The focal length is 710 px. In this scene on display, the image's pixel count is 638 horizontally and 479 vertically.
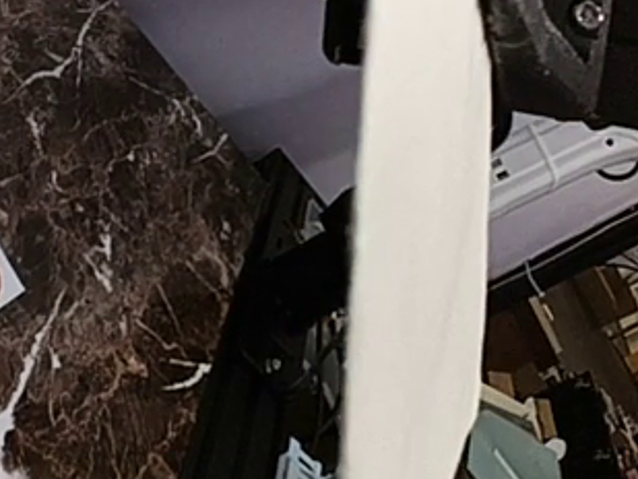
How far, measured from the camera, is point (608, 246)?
0.76m

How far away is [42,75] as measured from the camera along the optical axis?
462 millimetres

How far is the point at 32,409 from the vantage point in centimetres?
33.0

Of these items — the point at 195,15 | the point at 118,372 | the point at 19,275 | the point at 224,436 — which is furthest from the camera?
the point at 195,15

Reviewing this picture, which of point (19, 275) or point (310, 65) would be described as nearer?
point (19, 275)

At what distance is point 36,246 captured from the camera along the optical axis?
38.6 centimetres

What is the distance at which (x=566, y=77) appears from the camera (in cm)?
13.1

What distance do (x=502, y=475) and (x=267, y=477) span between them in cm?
43.7

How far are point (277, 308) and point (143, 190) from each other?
14.1cm

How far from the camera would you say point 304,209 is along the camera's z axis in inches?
28.92

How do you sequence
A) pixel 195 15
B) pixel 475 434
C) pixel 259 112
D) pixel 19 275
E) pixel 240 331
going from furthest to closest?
pixel 475 434 > pixel 259 112 > pixel 195 15 > pixel 240 331 > pixel 19 275

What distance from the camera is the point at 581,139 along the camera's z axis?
0.49 meters

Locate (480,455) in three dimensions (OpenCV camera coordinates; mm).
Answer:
(187, 251, 785)

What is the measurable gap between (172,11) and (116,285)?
1.150 feet

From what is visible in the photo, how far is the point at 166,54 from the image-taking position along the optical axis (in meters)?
0.69

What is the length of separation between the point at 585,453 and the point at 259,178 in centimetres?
308.0

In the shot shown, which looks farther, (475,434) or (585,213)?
(475,434)

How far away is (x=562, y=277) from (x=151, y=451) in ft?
1.83

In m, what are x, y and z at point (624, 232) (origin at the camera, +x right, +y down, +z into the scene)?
(0.347, -0.007, 0.755)

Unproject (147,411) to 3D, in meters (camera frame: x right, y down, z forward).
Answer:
(-0.101, 0.102, 0.403)

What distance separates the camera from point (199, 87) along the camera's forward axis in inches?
28.05

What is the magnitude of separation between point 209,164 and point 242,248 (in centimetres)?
8.3
